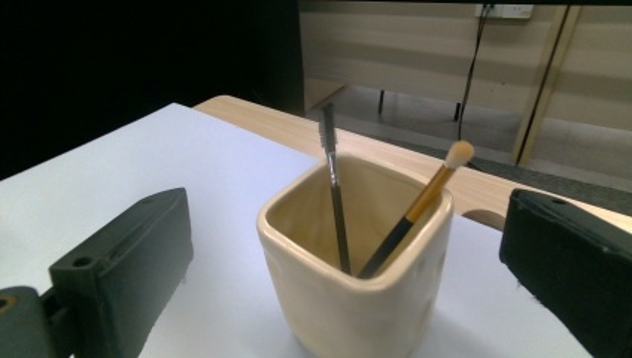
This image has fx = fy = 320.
> Estimate the true distance between the dark wand at (334,202) and the point at (331,87). Report lengths in cm. It may not be in the frame, in which case answer none.
That's roughly 192.1 centimeters.
> Say the depth of the tan-tipped brush. Report lengths in cm. It may not be in the frame, in which case answer none.
I'd say 16.4 centimeters.
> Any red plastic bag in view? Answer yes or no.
no
